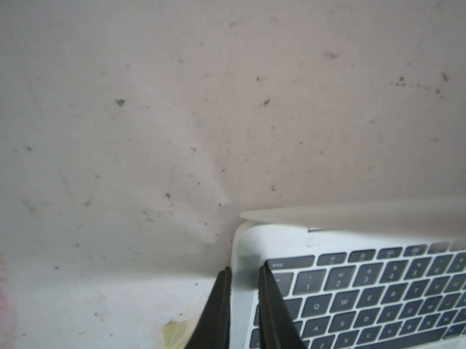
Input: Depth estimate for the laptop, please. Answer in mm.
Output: Close to 118mm.
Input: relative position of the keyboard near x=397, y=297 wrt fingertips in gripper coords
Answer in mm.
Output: 102mm to the right, 41mm down and 18mm forward, relative to the hand.
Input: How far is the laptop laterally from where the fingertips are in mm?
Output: From here, 94mm to the right.
